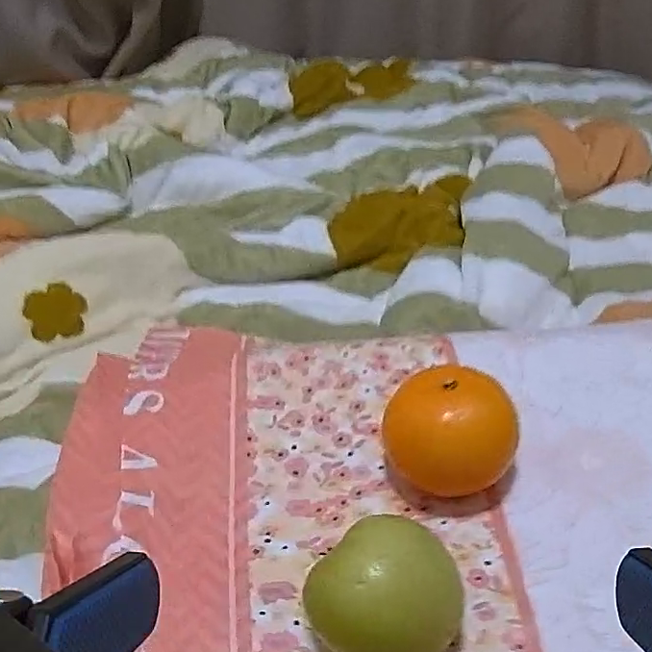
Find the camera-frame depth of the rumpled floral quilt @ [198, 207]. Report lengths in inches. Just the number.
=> 32.9
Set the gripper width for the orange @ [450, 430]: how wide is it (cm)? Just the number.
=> 5.8
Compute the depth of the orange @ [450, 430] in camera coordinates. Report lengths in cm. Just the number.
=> 28.8
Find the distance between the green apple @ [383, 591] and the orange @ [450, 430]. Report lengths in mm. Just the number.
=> 82
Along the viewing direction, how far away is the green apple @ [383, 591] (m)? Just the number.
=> 0.229
